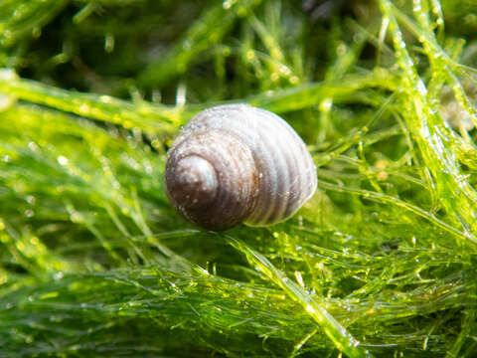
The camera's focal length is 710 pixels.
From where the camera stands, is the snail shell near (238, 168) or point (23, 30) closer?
The snail shell near (238, 168)

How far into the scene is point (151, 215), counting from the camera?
7.4 cm

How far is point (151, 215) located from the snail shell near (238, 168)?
1.6 cm

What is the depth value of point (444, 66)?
6.5 cm

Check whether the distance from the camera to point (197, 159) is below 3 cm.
No

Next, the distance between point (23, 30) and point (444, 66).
4.7 cm

